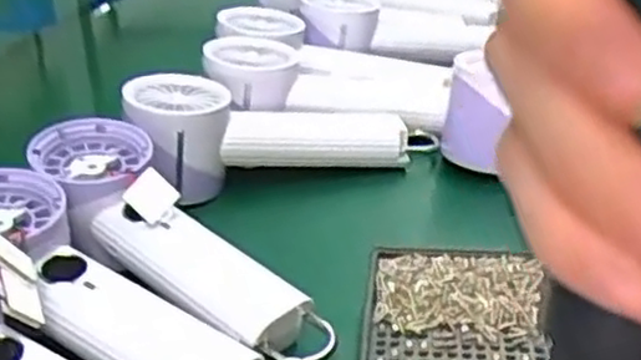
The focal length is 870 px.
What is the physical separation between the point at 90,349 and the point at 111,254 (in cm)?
7.8

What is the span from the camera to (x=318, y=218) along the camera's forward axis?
52.7 cm

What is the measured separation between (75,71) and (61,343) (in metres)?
1.461

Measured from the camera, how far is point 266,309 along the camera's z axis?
1.263 feet

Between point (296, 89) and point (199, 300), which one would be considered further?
point (296, 89)

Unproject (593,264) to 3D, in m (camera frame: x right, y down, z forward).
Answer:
(0.046, 0.014, 0.150)

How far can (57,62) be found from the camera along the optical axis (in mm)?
1650

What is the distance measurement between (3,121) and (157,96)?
1240 mm

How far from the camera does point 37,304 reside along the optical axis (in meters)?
0.358

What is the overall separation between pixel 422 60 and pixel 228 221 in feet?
0.798

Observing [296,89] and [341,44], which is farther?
[341,44]

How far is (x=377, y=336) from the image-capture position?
382 mm

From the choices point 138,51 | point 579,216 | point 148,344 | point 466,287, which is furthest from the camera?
point 138,51

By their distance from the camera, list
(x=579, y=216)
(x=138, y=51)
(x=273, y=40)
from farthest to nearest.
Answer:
(x=138, y=51), (x=273, y=40), (x=579, y=216)

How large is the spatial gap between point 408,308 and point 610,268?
0.250m

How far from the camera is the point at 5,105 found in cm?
163.7

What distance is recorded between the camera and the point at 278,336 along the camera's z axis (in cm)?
38.3

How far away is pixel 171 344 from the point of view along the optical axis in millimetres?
360

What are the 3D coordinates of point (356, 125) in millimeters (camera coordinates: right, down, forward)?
(23, -35, 558)

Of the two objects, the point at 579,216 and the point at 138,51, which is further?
the point at 138,51

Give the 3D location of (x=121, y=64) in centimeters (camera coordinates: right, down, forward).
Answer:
(-43.8, -25.4, 191.5)

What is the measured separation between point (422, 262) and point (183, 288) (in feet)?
0.372

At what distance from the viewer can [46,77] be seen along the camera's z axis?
5.507ft
